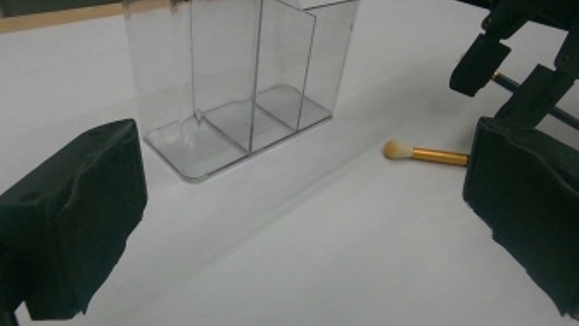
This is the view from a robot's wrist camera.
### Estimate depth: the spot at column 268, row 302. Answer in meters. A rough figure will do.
0.16

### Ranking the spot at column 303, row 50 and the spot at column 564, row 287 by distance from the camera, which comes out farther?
spot at column 303, row 50

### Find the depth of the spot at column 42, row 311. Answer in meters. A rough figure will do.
0.07

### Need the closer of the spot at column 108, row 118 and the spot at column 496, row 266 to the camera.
spot at column 496, row 266

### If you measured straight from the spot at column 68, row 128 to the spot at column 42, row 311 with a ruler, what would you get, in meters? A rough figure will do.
0.20

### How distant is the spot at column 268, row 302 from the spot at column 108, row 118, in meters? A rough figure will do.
0.17

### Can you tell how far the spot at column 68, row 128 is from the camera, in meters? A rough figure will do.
0.24

